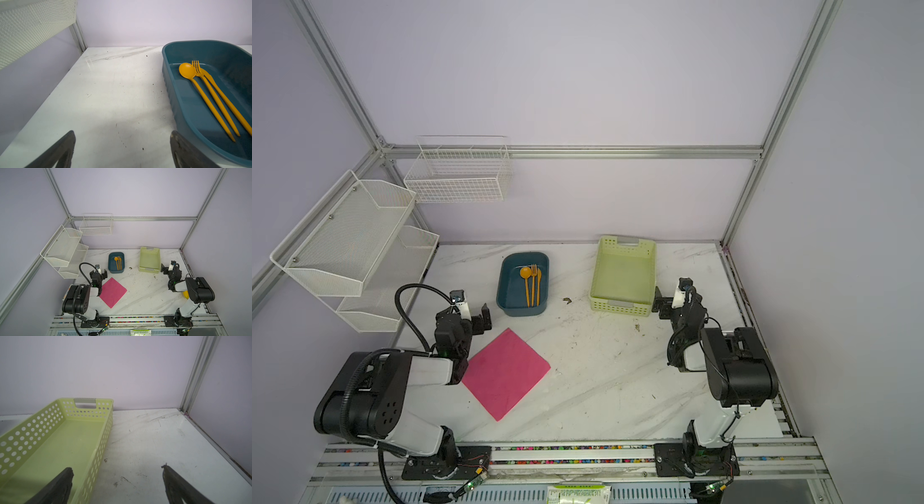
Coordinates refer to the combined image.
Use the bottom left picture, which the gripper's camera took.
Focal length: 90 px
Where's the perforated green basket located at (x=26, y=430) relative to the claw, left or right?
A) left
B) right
A
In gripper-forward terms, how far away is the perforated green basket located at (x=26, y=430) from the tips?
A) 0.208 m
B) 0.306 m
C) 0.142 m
C
